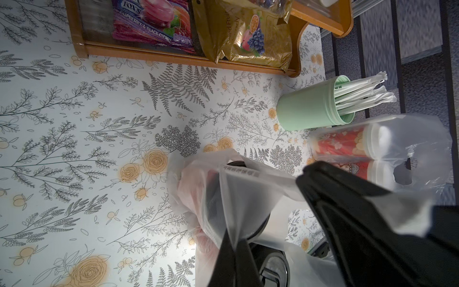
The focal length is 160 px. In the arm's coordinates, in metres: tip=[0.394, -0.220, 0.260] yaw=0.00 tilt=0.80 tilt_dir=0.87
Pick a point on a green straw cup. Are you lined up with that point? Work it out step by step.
Green straw cup: at (306, 108)
Where the gripper would land if lowered vertically: (158, 185)
Offset right in the image ≈ 0.305 m
Offset up in the image ≈ 0.159 m
Image right, in the arm's axes = (cos(yaw), sin(yaw)) = (cos(0.00), sin(0.00)) = (1.000, 0.000)
Image up, in the arm's axes = (-sin(yaw), cos(yaw)) = (0.000, 1.000)
Move = offset right × image right + offset up × image up = 0.305 × (1.000, 0.000) + 0.159 × (0.000, 1.000) = (0.305, 0.159) m
Target = tip + move = (0.394, -0.220) + (0.305, 0.159) = (0.699, -0.061) m
Length of the move = √(0.305² + 0.159²) = 0.344 m
Lined up (within 0.02 m)? 0.344 ≥ 0.02, so no
